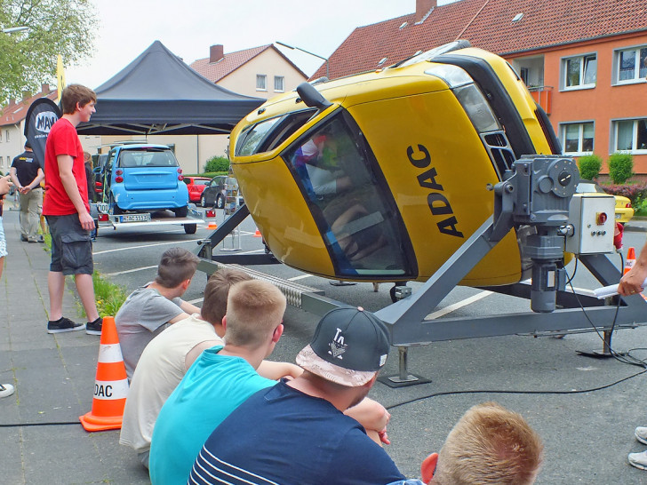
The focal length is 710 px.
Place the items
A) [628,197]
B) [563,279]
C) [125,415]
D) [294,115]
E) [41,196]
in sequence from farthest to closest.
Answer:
[628,197], [41,196], [294,115], [563,279], [125,415]

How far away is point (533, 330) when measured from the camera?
505 cm

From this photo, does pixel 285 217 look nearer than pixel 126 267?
Yes

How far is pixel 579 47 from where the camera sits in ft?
102

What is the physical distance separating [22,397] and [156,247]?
9.83 meters

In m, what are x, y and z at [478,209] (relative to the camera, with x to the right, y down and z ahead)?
(1.13, -0.24, 5.14)

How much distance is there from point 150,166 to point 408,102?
40.4 feet

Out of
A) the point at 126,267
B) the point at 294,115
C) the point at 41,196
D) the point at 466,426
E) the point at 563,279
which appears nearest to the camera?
the point at 466,426

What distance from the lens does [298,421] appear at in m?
1.87

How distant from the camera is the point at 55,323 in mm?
6152

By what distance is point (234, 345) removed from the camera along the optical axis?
2.63 m

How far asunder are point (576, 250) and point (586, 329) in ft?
2.02

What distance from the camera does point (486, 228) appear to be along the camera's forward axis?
190 inches

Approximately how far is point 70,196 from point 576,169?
3930mm

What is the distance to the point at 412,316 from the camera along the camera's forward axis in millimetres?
4730

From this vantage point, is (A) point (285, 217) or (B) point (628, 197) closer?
(A) point (285, 217)

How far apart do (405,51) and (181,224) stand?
27780 mm

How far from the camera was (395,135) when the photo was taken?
5.26 metres

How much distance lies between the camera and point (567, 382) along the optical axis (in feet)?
16.3

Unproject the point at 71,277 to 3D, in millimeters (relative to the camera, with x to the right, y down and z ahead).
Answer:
(-3471, 484, 9727)

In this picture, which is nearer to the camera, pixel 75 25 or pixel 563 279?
pixel 563 279

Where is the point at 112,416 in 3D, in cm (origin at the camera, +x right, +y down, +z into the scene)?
(-123, 102, 413)

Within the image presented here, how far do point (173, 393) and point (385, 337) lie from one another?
2.87 feet
